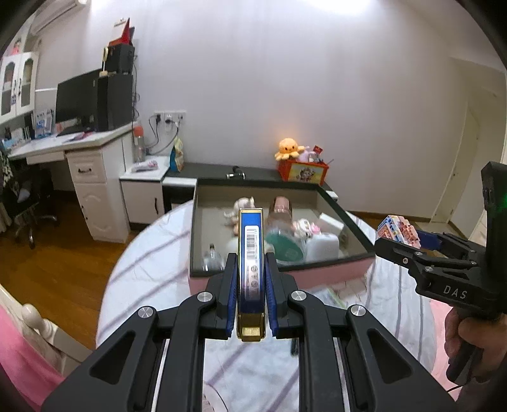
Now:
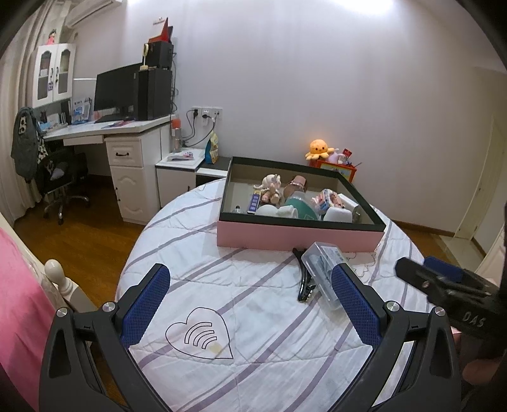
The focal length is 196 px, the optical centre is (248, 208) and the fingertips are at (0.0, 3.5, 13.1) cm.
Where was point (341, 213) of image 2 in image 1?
[326, 242]
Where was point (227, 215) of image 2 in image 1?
[198, 272]
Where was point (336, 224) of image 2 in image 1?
[323, 263]
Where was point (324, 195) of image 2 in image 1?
[305, 225]
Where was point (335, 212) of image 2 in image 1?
[320, 242]
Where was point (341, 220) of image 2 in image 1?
[328, 256]
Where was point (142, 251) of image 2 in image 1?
[110, 315]
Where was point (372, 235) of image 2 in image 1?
[362, 263]
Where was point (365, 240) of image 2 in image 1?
[355, 269]
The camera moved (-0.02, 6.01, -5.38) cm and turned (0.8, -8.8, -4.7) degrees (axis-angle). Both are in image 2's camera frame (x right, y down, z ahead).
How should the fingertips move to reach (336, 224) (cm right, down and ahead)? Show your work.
Same point in image 1: (323, 263)
Lens distortion: too large to triangulate
Estimated depth ≈ 26.9 cm
Right of the camera ≈ 13.0 cm
Down from the camera ≈ 2.4 cm
From the fingertips = (right, down, depth) - fingertips = (13.0, 2.4, 26.9) - (0.0, 3.5, 13.1) = (13.0, -1.1, 13.8) cm
Between the fingers? no
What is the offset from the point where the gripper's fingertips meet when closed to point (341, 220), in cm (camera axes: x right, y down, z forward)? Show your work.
Same point in image 1: (328, 256)
Lens distortion: small
With the camera's turn undone = (328, 256) rotated by (-0.8, 8.8, 4.7) degrees = (361, 271)
Parallax in y = 271 - 220 = 51 px
Pixels from centre = 271 - 208 = 63 px
Depth = (focal length × move down - pixels from centre × move ahead) / parallax = (196 × 6.01 - 63 × (-5.38)) / 51 = (1177.96 - (-338.94)) / 51 = 1516.9 / 51 = 29.7 cm
Right of the camera ≈ 15.3 cm
Down from the camera ≈ 2.1 cm
From the fingertips = (right, down, depth) - fingertips = (15.3, 2.1, 29.7) - (0.0, 3.5, 13.1) = (15.3, -1.4, 16.6) cm
Between the fingers? no
